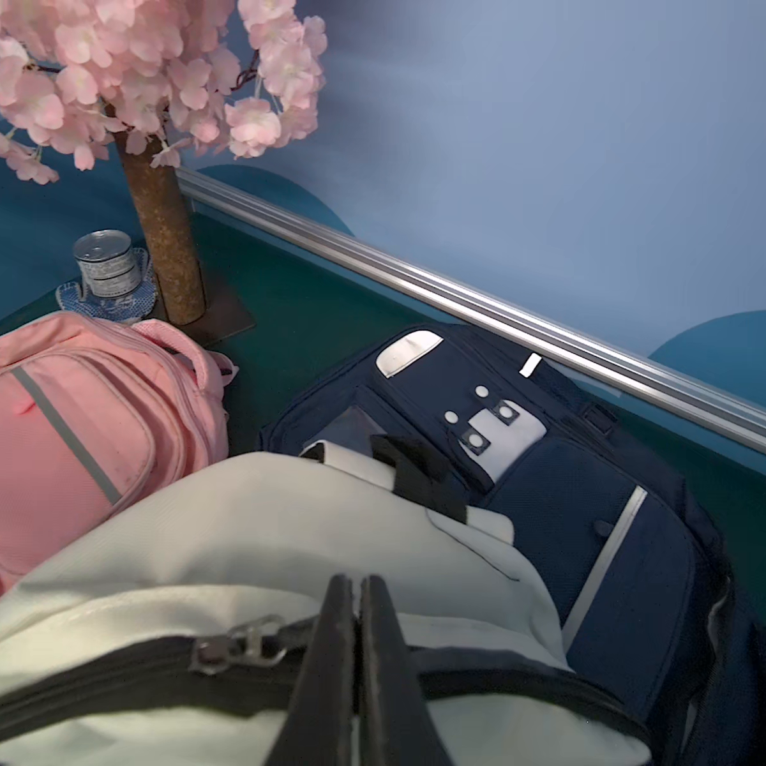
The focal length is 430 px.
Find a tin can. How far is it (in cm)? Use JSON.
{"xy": [103, 251], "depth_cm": 61.9}
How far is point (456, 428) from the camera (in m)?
0.476
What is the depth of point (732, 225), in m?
0.402
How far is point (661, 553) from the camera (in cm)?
38.5
